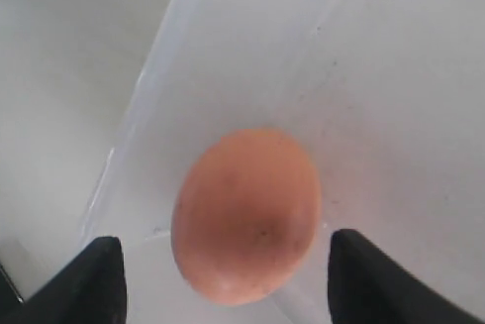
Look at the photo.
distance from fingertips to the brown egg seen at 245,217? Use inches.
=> 0.6 inches
